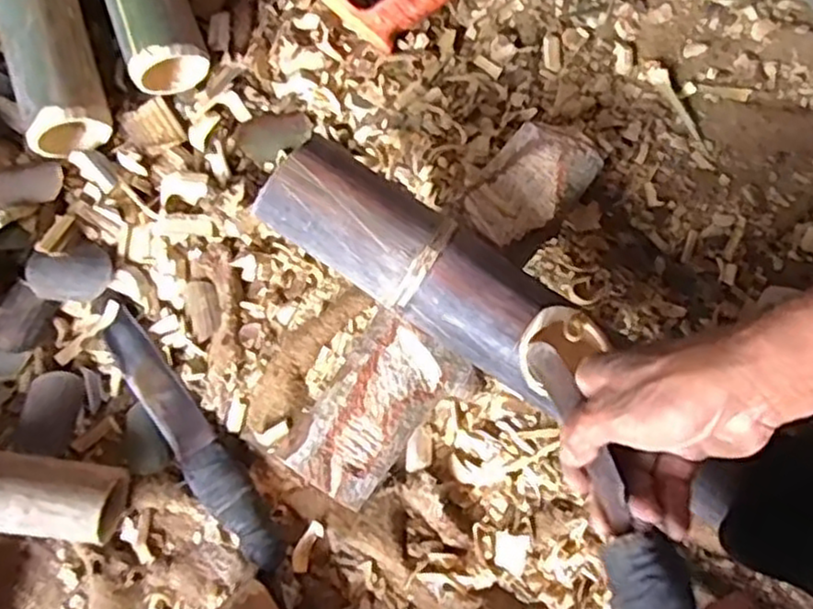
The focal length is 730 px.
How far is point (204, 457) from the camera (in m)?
0.552
